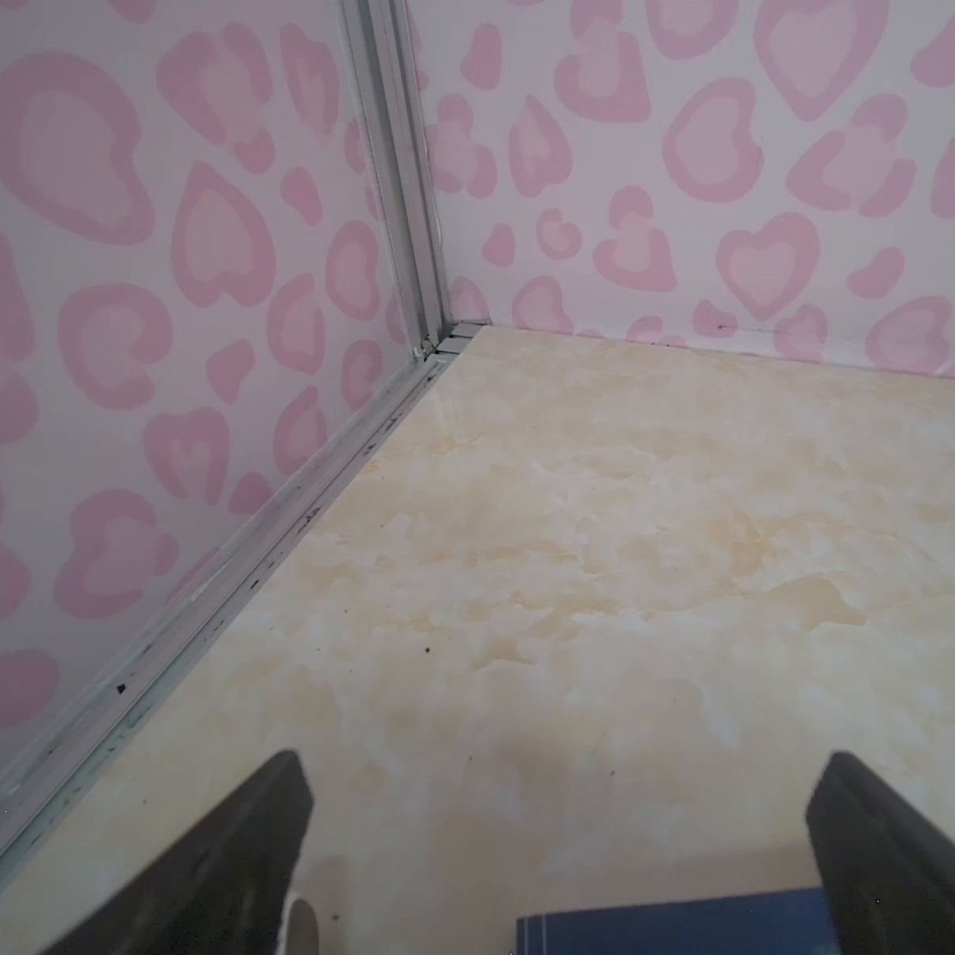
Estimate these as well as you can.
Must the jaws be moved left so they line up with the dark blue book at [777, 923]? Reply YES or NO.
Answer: NO
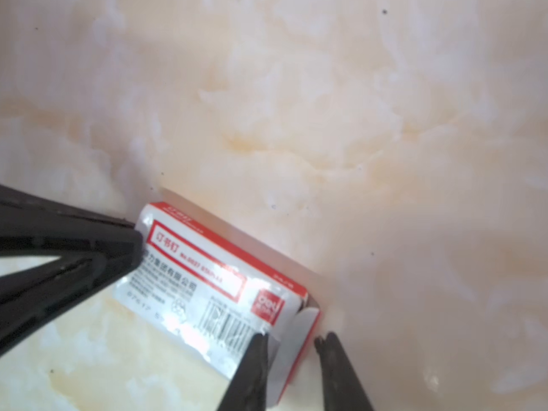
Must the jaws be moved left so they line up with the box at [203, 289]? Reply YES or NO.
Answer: YES
